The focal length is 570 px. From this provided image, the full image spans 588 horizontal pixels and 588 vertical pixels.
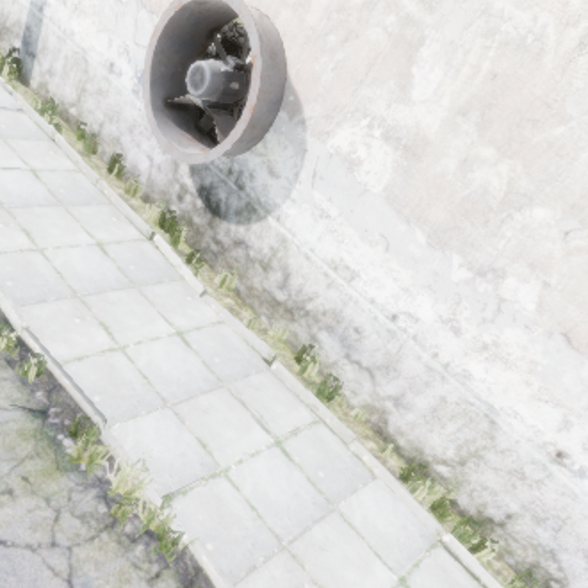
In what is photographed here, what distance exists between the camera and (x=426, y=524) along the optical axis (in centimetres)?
700

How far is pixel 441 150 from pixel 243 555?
5.00 metres

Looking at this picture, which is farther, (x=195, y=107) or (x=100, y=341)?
(x=195, y=107)

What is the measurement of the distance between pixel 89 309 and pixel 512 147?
5.13 m

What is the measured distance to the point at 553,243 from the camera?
668 centimetres

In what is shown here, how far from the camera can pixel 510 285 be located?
6.94 metres

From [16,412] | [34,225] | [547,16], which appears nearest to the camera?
[16,412]

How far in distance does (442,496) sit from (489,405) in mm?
1310

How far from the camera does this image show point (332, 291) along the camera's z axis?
8.18 metres

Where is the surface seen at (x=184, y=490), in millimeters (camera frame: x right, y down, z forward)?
(-1124, 2019, 5528)

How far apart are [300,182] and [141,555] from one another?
212 inches

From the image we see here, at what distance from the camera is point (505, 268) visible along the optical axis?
6957mm

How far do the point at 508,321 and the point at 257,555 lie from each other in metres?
3.84

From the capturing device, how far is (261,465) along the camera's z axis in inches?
252

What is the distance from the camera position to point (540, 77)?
660 centimetres

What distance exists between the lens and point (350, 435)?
7504mm

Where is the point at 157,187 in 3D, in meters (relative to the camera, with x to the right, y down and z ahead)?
(-2.40, -1.79, 9.82)

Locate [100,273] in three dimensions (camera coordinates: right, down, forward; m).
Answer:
(-2.73, -0.28, 7.73)

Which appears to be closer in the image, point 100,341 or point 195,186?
point 100,341

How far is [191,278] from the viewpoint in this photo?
859 centimetres

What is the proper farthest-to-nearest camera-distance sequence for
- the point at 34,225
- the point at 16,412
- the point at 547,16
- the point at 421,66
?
the point at 34,225, the point at 421,66, the point at 547,16, the point at 16,412

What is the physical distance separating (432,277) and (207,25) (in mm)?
4989

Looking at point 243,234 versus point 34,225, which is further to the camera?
point 243,234
